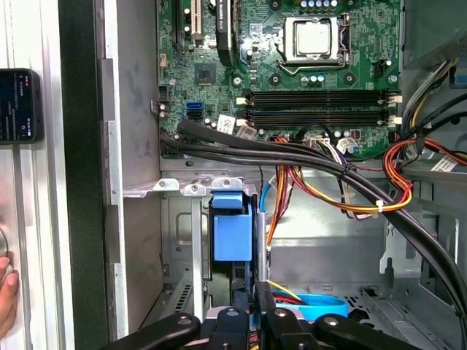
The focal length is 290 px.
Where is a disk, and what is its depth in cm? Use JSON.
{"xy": [232, 235], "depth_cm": 16.5}
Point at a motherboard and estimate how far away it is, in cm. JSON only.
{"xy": [314, 65], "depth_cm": 29.2}
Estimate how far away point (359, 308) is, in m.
0.289
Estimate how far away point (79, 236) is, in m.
0.149
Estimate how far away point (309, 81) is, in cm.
29.1
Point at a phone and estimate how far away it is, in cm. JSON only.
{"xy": [18, 106], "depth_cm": 30.9}
